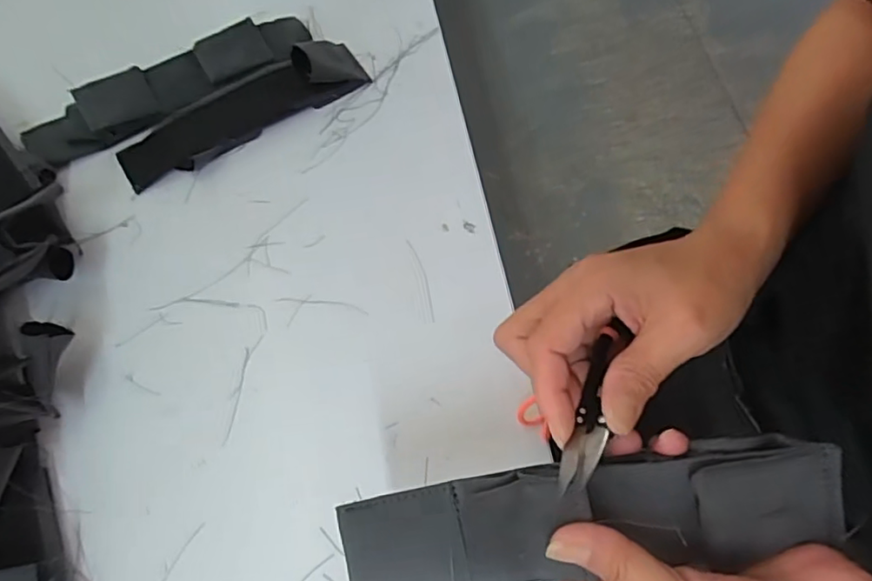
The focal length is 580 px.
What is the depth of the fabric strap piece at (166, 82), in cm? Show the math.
Edges: (28, 152), (297, 18)
Physical size: about 23.4 cm
Size in the image = sqrt((297 - 28)^2 + (152 - 18)^2) = 301 px
Distance = focal length * physical size / size in the image = 580 * 23.4 / 301 = 45.1 cm
